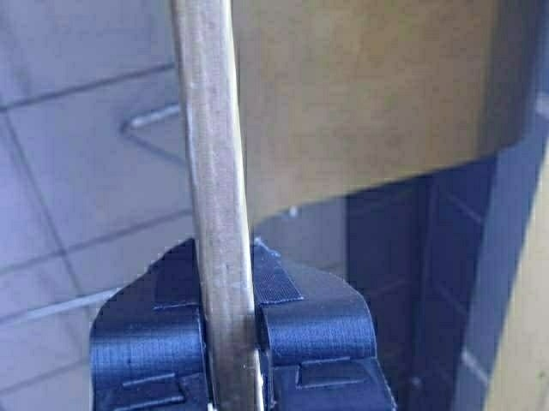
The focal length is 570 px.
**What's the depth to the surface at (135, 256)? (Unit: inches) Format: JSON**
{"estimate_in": 37}

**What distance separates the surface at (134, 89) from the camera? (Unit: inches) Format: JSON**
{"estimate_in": 32}

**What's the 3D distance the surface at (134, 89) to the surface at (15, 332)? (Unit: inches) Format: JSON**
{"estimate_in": 18}

